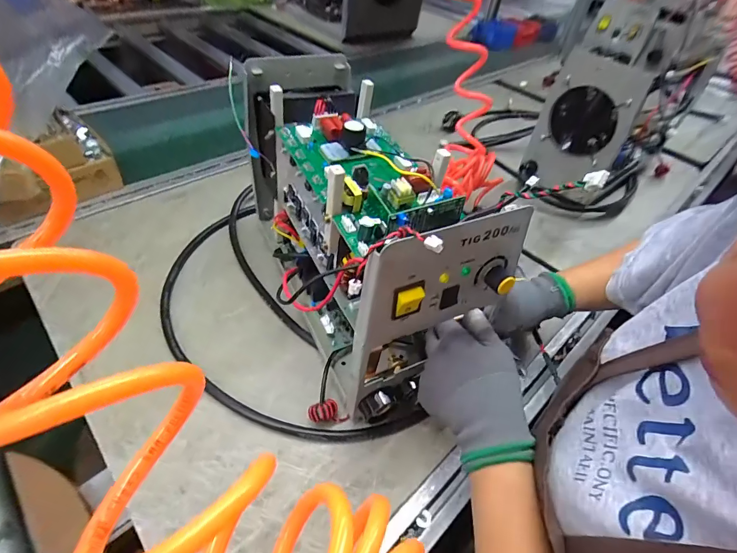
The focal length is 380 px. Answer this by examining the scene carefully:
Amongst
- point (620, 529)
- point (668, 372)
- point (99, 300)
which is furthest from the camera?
point (99, 300)

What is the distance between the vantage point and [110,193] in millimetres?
624

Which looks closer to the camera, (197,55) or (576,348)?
(576,348)

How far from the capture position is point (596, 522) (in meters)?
0.224

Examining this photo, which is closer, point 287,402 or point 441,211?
point 441,211

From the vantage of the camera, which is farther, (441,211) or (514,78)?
(514,78)

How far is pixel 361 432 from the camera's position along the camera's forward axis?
1.295ft

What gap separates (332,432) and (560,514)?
0.216 m

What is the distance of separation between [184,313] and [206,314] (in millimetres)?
27

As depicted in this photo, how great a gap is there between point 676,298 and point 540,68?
1.250 m

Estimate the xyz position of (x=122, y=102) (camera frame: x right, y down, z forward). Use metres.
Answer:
(-0.538, -0.382, 0.833)

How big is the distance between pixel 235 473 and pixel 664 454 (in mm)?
341

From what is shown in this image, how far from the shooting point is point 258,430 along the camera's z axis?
1.276 feet

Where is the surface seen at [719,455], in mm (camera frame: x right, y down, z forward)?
(176, 90, 191)

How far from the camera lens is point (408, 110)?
96.4cm

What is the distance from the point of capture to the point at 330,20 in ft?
4.348

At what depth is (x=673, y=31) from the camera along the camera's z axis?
78.1cm

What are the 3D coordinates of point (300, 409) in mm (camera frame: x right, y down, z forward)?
(-73, 143, 409)

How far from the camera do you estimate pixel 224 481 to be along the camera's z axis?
1.172ft

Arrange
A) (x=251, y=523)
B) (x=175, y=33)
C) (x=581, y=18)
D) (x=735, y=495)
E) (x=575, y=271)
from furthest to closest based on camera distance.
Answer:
(x=581, y=18)
(x=175, y=33)
(x=575, y=271)
(x=251, y=523)
(x=735, y=495)

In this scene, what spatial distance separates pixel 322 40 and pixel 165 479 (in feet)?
4.664

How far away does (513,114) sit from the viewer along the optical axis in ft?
3.282

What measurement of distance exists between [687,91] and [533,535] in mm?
897
